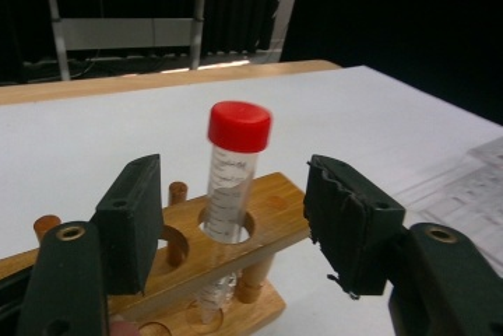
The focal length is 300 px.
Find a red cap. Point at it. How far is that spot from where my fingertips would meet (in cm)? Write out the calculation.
Where the fingertips would meet: pixel (232, 188), depth ≈ 11.4 cm
Red cap: pixel (241, 119), depth ≈ 9.4 cm
Ahead = object depth - fingertip depth = 9.4 - 11.4 = -2.0 cm
Right of the fingertips ≈ 0.1 cm
Down from the fingertips ≈ -2.3 cm
Straight-line distance = sqrt(ahead^2 + right^2 + down^2) = sqrt((-2.0)^2 + 0.1^2 + (-2.3)^2) = 3.0 cm
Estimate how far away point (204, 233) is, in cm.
11.6
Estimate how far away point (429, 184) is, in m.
0.31
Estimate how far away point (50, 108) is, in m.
0.34
